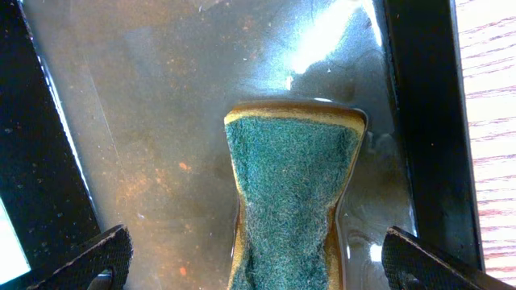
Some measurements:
(1) For the hand to aim right at the green sponge @ (290, 177), up or down according to its camera? Tell me briefly.
Solution: Up.
(2) Check: the green sponge @ (290, 177) lies to the left of the end effector? Reply YES or NO.
Solution: NO
(3) Estimate how far from the lens the green sponge @ (290, 177) is. A rough figure will do. Tell me briefly.
Solution: Somewhere near 4 in.
